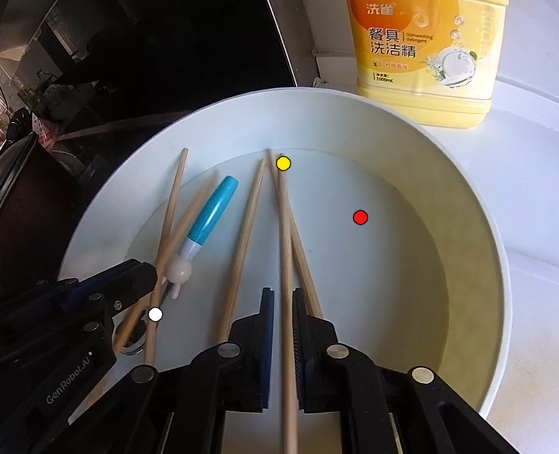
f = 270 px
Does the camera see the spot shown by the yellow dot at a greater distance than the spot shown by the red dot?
yes
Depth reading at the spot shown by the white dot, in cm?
17.3 cm
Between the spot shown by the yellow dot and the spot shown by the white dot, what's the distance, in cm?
15.1 cm
